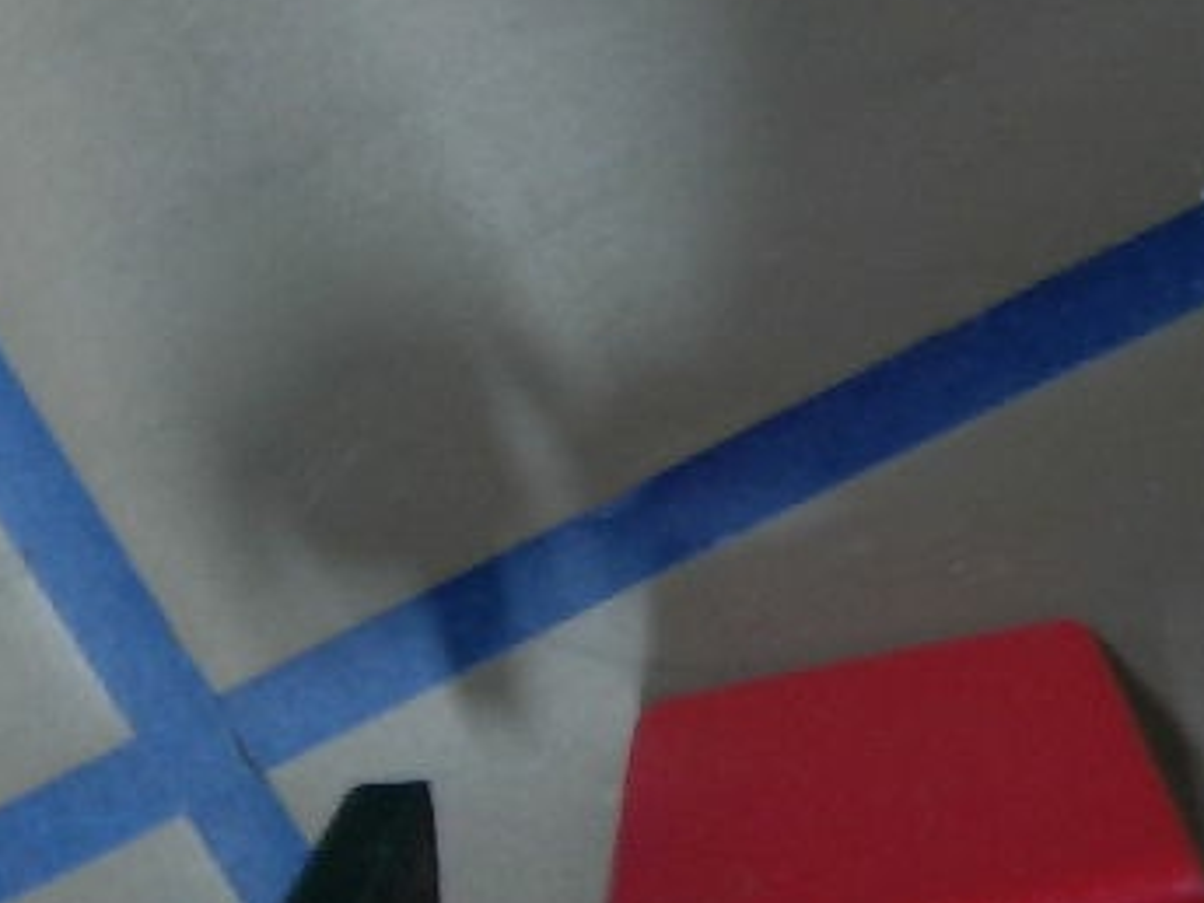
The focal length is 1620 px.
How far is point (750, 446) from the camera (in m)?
0.168
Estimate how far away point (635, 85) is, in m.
0.161
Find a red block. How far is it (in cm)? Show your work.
Location: (922, 855)
Endpoints: (621, 843), (1191, 843)
Size in pixels = 1191 − 621 = 570 px
Real size ≈ 5.1 cm
Depth = focal length × real size / size in pixels = 1620 × 5.1 / 570 = 14.5 cm
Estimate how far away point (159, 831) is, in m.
0.173
